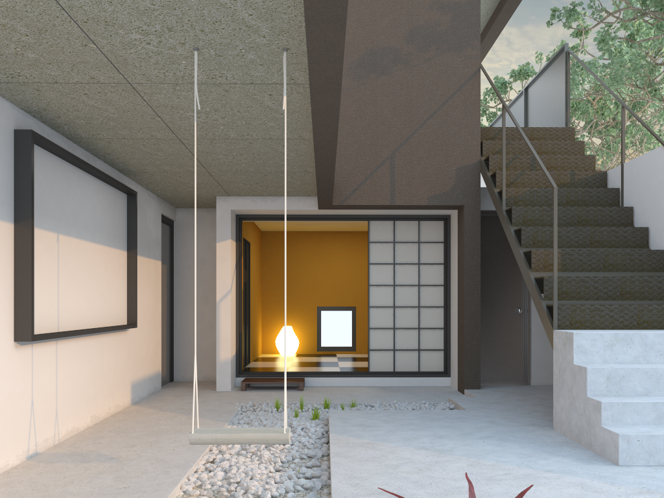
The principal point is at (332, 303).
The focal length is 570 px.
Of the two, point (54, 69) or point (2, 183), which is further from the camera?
point (2, 183)

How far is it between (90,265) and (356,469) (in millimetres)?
2742

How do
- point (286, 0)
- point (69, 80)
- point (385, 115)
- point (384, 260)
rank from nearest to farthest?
point (286, 0)
point (69, 80)
point (385, 115)
point (384, 260)

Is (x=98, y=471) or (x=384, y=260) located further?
(x=384, y=260)

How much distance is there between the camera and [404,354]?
6925 mm

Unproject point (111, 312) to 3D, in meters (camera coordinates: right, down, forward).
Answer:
(-1.92, 0.09, 4.99)

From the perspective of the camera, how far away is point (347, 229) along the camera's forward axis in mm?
9443

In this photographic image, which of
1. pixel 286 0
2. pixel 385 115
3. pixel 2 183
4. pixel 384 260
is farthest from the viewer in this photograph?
pixel 384 260

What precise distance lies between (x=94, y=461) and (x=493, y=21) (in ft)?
26.2

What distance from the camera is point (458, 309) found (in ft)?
21.0

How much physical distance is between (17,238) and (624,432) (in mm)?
3754

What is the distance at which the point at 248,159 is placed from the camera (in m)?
4.76

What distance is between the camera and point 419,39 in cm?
614

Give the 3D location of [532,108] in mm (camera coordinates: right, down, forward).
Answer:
(2727, -2643, 7779)

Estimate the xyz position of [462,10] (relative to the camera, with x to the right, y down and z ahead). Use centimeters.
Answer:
(140, -314, 615)

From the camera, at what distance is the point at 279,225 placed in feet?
29.4

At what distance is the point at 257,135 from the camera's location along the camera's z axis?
161 inches

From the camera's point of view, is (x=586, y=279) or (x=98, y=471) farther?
(x=586, y=279)

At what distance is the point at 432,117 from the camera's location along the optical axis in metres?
6.15

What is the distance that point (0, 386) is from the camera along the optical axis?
332 centimetres

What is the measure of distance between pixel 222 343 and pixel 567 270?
3669 millimetres

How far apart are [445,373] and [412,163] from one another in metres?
2.52

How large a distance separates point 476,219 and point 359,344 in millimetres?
3967
